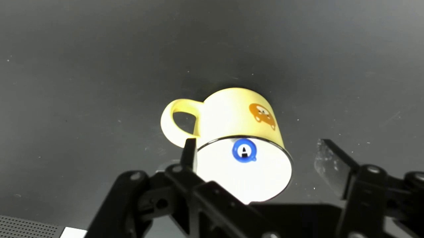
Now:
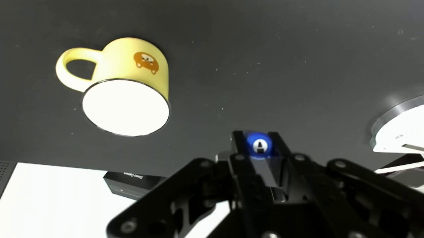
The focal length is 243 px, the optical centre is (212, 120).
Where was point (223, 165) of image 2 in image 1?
on the gripper
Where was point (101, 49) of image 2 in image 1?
[202, 100]
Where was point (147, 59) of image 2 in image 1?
[263, 111]
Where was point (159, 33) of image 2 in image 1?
[267, 84]
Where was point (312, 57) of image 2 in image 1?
out of view
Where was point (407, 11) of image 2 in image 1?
out of view
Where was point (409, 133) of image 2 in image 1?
out of view
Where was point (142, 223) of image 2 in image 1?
on the gripper
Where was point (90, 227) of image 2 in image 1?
out of view
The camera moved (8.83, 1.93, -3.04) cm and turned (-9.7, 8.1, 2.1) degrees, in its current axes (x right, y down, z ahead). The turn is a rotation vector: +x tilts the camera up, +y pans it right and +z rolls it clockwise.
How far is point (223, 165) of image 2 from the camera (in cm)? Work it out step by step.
In image 1: it moves with the camera, so can't triangulate
Depth ≈ 12.8 cm
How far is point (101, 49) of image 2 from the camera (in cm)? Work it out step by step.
In image 1: (202, 100)
Lens distortion: small
Corrected for the turn = (202, 100) rotated by (9.7, -8.1, -2.1) degrees = (165, 58)
Parallax in x = 165 - 101 = 64 px
Pixels from centre = 165 - 212 = -47 px
Depth = (focal length · move right - pixels from centre · move ahead) / parallax = (243 · 8.83 - (-47) · (-3.04)) / 64 = (2145.69 - 142.88) / 64 = 2002.81 / 64 = 31.3 cm
